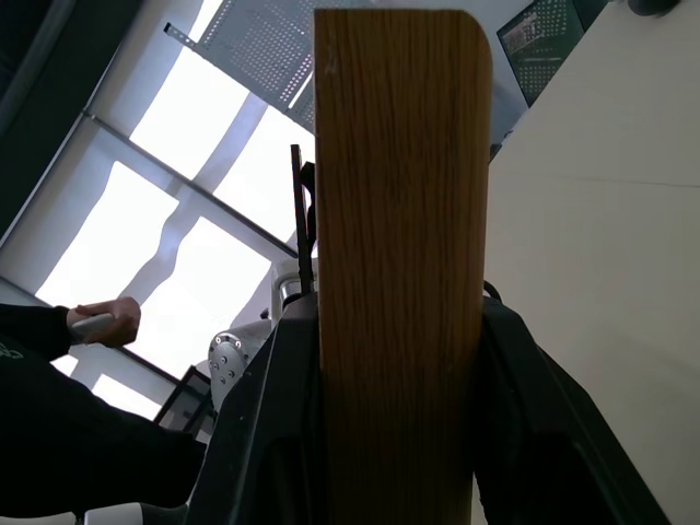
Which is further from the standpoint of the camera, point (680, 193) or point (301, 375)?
point (680, 193)

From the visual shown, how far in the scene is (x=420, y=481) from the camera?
0.073 metres

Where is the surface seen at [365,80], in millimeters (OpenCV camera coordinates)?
(3, -28, 67)

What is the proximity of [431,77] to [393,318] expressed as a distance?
0.125 feet

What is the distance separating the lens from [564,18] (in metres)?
0.933

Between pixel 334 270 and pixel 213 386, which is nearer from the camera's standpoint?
pixel 334 270

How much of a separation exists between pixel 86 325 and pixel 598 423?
0.983 meters

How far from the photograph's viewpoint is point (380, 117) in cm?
6.7

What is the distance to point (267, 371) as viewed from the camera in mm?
65

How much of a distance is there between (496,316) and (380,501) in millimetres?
38

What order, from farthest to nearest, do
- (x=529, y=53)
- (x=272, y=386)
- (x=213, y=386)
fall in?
(x=529, y=53) → (x=213, y=386) → (x=272, y=386)

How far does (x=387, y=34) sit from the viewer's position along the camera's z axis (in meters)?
0.066

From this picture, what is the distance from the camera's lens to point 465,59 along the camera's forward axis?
0.067 metres

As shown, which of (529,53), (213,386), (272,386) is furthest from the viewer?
(529,53)

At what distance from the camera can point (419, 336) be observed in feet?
0.226

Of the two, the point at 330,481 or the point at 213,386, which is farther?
the point at 213,386

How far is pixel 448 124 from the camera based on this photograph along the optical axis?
0.222 feet

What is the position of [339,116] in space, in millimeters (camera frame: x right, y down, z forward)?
(-1, -23, 67)

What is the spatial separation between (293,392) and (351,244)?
24mm

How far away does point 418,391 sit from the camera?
0.230 ft

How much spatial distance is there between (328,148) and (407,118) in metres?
0.013

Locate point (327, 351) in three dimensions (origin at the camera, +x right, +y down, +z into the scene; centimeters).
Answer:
(-0.3, 1.4, 6.9)
